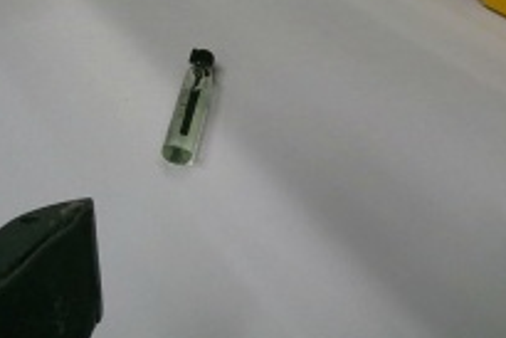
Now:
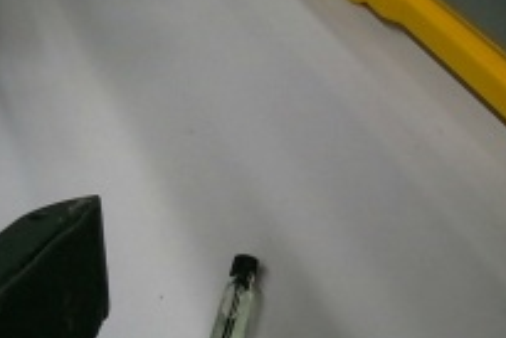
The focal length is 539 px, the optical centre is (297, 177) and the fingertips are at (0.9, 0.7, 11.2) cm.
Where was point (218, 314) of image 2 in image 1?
[181, 91]
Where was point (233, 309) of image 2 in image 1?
[195, 85]
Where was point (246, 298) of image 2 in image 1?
[206, 81]
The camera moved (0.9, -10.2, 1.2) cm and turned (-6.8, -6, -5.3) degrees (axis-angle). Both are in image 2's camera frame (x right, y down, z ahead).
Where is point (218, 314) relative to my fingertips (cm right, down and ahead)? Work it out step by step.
Same point in image 1: (181, 91)
Lens distortion: small
Corrected for the turn = (181, 91) rotated by (6.8, 6, 5.3) degrees = (248, 18)
Shift in y = 18 - 314 = -296 px
Pixels from centre = 18 - 177 = -159 px
Depth = (focal length · move down - pixels from centre · move ahead) / shift = (539 · (-10.2) - (-159) · 1.2) / (-296) = (-5497.8 - (-190.8)) / (-296) = -5307 / (-296) = 17.9 cm
Right of the camera = (x - centre x) · depth / focal length = (218 - 297) · 17.9 / 539 = -2.6 cm
Down from the camera = (y - centre y) · depth / focal length = (314 - 177) · 17.9 / 539 = 4.5 cm
Offset = (right, down, depth) - fingertips = (-2.6, 4.5, 17.9) - (0.9, 0.7, 11.2) = (-3.5, 3.8, 6.7) cm
Between the fingers? no
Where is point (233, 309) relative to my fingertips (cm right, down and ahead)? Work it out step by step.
Same point in image 1: (195, 85)
Lens distortion: small
Corrected for the turn = (195, 85) rotated by (6.8, 6, 5.3) degrees = (262, 13)
Shift in y = 13 - 309 = -296 px
Pixels from centre = 13 - 177 = -164 px
Depth = (focal length · move down - pixels from centre · move ahead) / shift = (539 · (-10.2) - (-164) · 1.2) / (-296) = (-5497.8 - (-196.8)) / (-296) = -5301 / (-296) = 17.9 cm
Right of the camera = (x - centre x) · depth / focal length = (233 - 297) · 17.9 / 539 = -2.1 cm
Down from the camera = (y - centre y) · depth / focal length = (309 - 177) · 17.9 / 539 = 4.4 cm
Offset = (right, down, depth) - fingertips = (-2.1, 4.4, 17.9) - (0.9, 0.7, 11.2) = (-3.0, 3.7, 6.7) cm
Between the fingers? no
